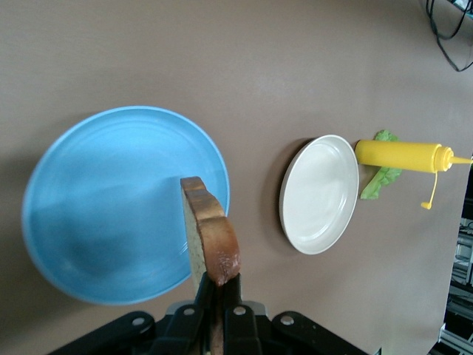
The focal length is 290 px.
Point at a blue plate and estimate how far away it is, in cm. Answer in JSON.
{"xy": [104, 227], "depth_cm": 27.8}
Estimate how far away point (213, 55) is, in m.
0.339
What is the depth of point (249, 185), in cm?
40.8
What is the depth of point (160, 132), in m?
0.305
